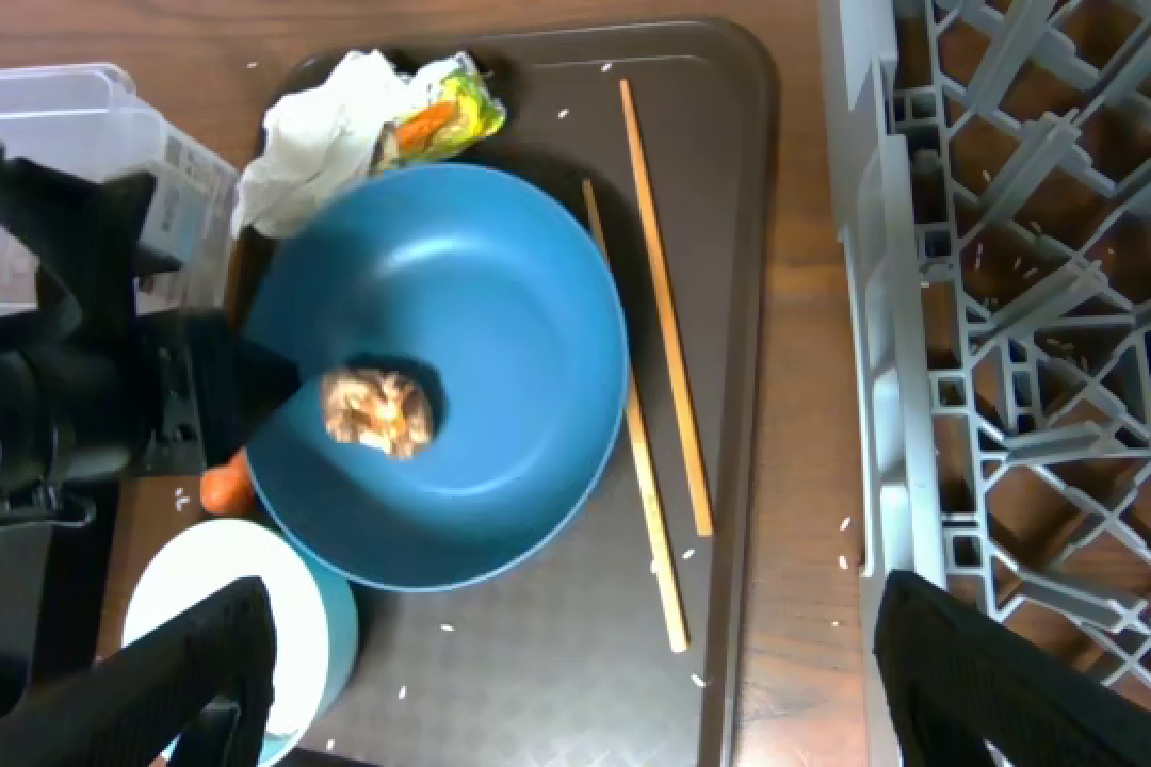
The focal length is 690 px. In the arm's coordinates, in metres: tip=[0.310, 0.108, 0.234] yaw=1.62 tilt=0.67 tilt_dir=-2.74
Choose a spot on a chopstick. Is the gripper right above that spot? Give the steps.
Chopstick: pixel (670, 599)
Going straight down, the gripper lands at: (718, 551)
Gap right in the picture ≈ -0.022 m
Gap up in the picture ≈ -0.023 m
Picture right, in the arm's axes = (cos(yaw), sin(yaw)) = (cos(1.62), sin(1.62)) = (-0.049, 0.999)
Picture up, in the arm's axes = (-sin(yaw), cos(yaw)) = (-0.999, -0.049)
Move = gap right × picture right + gap up × picture up = -0.022 × (-0.049, 0.999) + (-0.023) × (-0.999, -0.049) = (0.024, -0.021) m
Target = tip + move = (0.310, 0.108) + (0.024, -0.021) = (0.334, 0.087) m
Distance to move = √(0.024² + (-0.021)²) = 0.032 m
Lined up (within 0.02 m)? 0.032 ≥ 0.02, so no
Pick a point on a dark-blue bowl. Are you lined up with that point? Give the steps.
Dark-blue bowl: pixel (440, 280)
Going straight down, the gripper lands at: (718, 551)
Gap right in the picture ≈ -0.145 m
Gap up in the picture ≈ 0.141 m
Picture right, in the arm's axes = (cos(yaw), sin(yaw)) = (cos(1.62), sin(1.62)) = (-0.049, 0.999)
Picture up, in the arm's axes = (-sin(yaw), cos(yaw)) = (-0.999, -0.049)
Move = gap right × picture right + gap up × picture up = -0.145 × (-0.049, 0.999) + 0.141 × (-0.999, -0.049) = (-0.134, -0.152) m
Target = tip + move = (0.310, 0.108) + (-0.134, -0.152) = (0.176, -0.044) m
Distance to move = √((-0.134)² + (-0.152)²) = 0.203 m
Lined up (within 0.02 m)? 0.203 ≥ 0.02, so no
